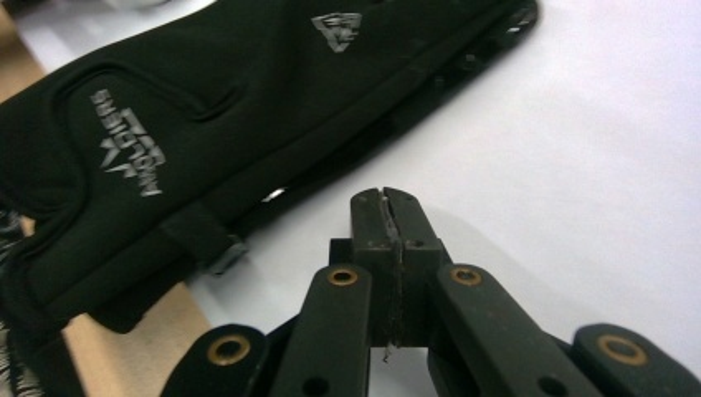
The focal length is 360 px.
If you measured from the camera, how much farther would the point at (121, 22) be than the point at (281, 45), in mm? 81 millimetres
Depth estimate for the point at (333, 25), please. Report lengths in mm. 139 millimetres
How far does the camera sit from the point at (197, 116), in mm? 131 millimetres
Looking at this photo, is the point at (356, 110) farther from the camera than the point at (569, 237)? Return a boolean. true
So how far away from us is the point at (217, 53) in this picture, in mm? 142 millimetres
Estimate the true distance between the point at (569, 237) and the point at (121, 22). Report lengths in mm. 260 millimetres
Tell me how far it is between the point at (281, 45) and the point at (197, 116). Report lengths in mm. 41 millimetres
